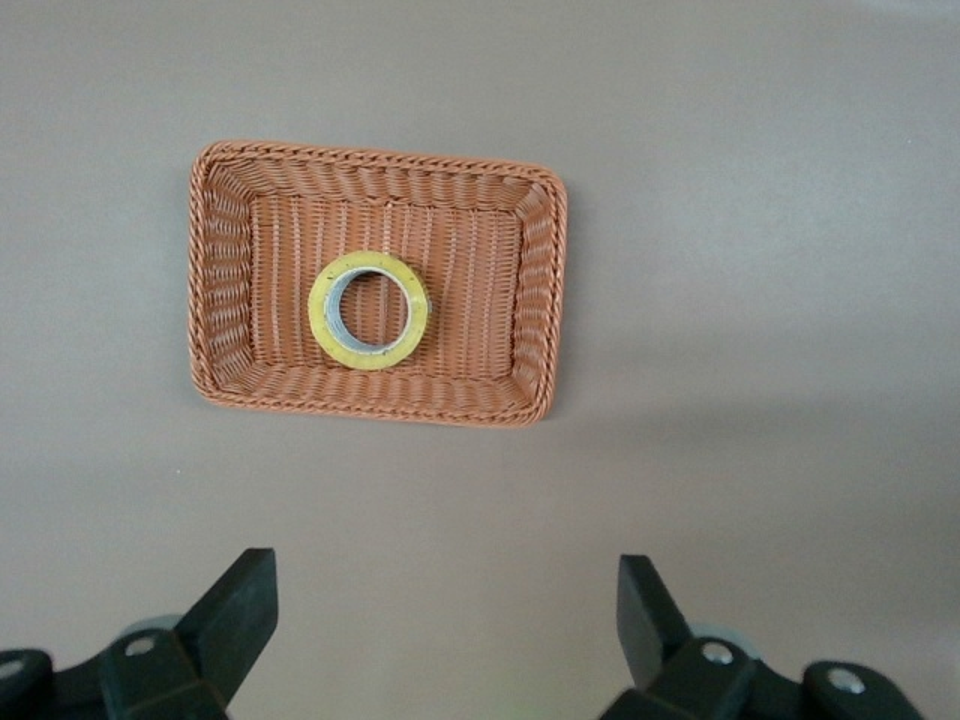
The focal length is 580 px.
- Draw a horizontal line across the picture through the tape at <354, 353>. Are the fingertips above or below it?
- below
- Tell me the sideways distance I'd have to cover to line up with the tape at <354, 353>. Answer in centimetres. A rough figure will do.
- left by 12cm
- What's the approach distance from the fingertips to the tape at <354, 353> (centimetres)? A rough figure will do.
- 41cm
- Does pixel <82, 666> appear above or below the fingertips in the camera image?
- below
